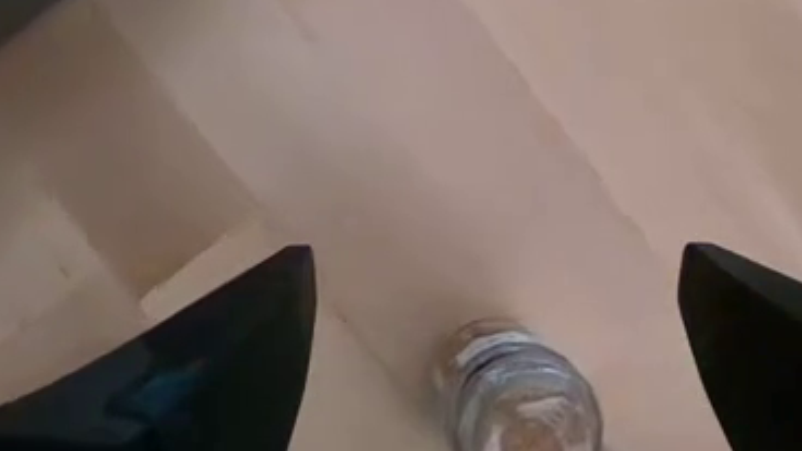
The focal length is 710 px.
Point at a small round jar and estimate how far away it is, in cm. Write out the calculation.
Pixel: (517, 412)
Endpoints: (448, 430), (594, 393)
Apparent size = sqrt((594 - 448)^2 + (430 - 393)^2) = 151 px
Real size: about 4.0 cm
Depth = focal length * real size / apparent size = 710 * 4.0 / 151 = 18.8 cm
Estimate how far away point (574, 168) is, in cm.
24.3
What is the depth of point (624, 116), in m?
0.25
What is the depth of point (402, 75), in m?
0.24
